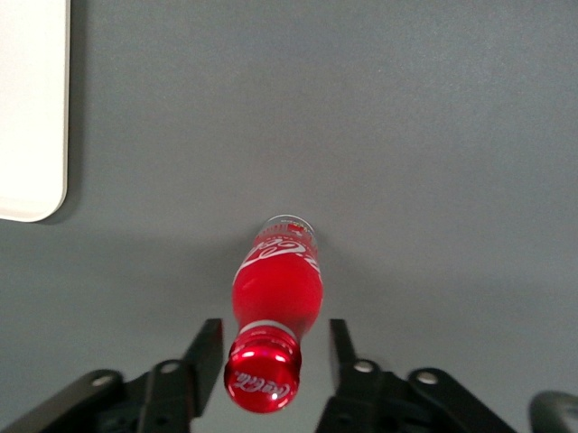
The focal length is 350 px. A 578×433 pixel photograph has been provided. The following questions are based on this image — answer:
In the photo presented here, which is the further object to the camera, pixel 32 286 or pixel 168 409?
pixel 32 286

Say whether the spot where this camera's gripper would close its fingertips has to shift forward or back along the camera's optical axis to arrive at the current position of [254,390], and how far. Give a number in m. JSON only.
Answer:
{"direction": "back", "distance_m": 0.030}

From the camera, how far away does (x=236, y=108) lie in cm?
28.2

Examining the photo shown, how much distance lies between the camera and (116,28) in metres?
0.270

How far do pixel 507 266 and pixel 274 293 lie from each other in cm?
24.2

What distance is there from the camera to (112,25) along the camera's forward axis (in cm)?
26.9

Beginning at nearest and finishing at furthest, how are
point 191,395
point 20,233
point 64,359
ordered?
point 191,395 < point 20,233 < point 64,359

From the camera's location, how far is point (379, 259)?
30.6 centimetres

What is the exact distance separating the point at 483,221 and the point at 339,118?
0.505 feet

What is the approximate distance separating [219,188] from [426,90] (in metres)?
0.188

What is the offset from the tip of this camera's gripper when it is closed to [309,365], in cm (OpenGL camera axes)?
(2.5, -8.7, -17.2)

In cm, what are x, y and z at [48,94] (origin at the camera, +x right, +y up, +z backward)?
(-19.7, 9.9, -27.6)

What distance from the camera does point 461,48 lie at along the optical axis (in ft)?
0.896

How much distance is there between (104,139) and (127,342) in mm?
185

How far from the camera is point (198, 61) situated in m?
0.275

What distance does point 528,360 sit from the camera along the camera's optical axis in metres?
0.326

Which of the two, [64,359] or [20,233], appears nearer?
[20,233]

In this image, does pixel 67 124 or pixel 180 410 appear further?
pixel 67 124

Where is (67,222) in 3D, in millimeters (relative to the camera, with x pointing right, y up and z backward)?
(-196, -5, -300)

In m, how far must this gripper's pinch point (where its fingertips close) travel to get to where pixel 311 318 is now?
0.030

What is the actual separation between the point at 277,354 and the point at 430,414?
0.181 feet

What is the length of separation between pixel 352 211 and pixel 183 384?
0.215 m

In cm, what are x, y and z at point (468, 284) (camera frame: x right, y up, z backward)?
(15.7, -6.1, -31.1)

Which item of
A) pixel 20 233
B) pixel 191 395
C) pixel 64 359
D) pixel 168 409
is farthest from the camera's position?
pixel 64 359

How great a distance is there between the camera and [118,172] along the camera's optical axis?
29.1 centimetres

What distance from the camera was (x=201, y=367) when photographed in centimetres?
12.7

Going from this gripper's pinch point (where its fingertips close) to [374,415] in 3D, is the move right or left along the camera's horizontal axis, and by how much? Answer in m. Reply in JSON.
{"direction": "right", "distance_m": 0.028}
